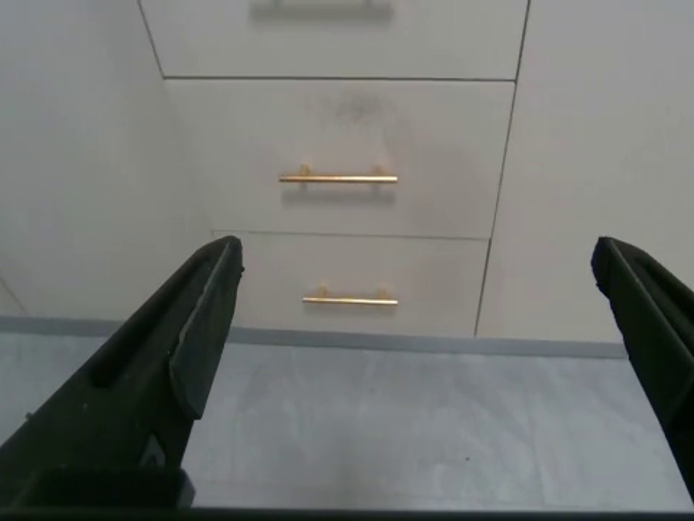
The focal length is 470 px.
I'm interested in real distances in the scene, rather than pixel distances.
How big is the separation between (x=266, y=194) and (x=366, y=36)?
0.224 m

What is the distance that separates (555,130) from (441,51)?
14.9 cm

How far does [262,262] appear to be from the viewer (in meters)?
0.665

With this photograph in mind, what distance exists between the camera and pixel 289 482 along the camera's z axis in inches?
26.82

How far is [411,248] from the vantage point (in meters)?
0.610

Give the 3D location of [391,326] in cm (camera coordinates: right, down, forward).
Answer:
(6.7, 10.0, 71.8)

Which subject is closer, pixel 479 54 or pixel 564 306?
pixel 479 54

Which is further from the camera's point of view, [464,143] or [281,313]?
[281,313]

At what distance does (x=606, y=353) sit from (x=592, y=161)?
418 mm

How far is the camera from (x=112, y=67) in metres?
0.515

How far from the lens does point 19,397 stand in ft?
2.736

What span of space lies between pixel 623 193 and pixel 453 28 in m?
0.275

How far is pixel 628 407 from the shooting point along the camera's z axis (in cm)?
71.2

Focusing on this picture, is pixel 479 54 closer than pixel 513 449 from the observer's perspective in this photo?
Yes

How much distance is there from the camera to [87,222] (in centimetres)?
66.5

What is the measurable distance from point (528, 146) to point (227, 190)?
1.176 feet

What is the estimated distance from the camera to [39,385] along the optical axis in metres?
0.846

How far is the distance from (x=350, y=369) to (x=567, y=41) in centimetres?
57.6

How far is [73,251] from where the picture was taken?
0.706 metres

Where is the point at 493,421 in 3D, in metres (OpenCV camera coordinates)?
(0.226, 0.249, 0.712)

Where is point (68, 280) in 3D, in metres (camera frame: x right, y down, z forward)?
(-0.422, 0.030, 0.750)
